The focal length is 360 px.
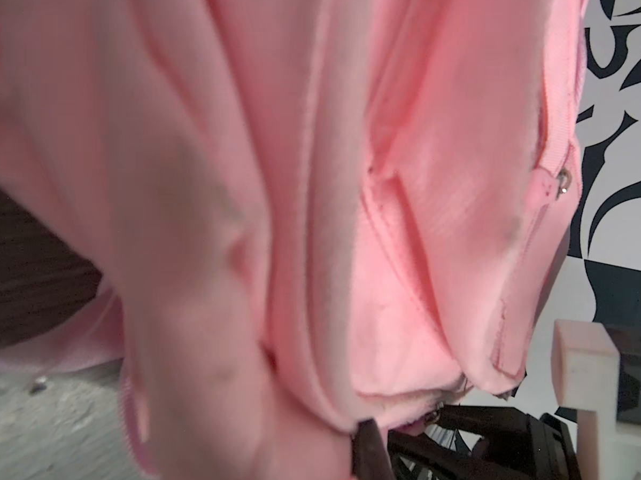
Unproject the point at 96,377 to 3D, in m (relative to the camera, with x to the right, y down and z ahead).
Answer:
(-0.070, 0.040, 0.118)

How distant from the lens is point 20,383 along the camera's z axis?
0.10 m

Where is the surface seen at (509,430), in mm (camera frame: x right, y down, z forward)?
(99, 93, 183)

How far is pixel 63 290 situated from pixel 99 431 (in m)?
0.05

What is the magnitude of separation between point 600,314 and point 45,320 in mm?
696

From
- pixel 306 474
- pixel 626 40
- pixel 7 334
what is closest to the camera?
pixel 306 474

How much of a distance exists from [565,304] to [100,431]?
2.177ft

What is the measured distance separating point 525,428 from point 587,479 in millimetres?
34

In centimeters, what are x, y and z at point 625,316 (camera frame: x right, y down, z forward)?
(47.6, 11.2, 53.1)

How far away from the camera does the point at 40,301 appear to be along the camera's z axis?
0.332 ft

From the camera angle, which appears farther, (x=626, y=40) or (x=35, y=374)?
(x=626, y=40)

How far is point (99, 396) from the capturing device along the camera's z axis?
0.12 meters

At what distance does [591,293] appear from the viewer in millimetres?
555

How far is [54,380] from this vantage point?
10.8cm

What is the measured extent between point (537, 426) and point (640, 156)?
524 mm

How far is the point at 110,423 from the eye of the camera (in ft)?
0.41

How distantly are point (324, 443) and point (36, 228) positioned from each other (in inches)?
3.48

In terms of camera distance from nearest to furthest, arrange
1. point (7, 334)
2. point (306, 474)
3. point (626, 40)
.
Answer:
point (306, 474)
point (7, 334)
point (626, 40)

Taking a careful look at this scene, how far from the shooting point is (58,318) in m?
0.11

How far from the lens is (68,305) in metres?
0.11

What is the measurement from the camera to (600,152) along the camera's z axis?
0.53 meters

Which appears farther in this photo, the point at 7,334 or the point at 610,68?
the point at 610,68

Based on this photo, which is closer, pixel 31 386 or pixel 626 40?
pixel 31 386
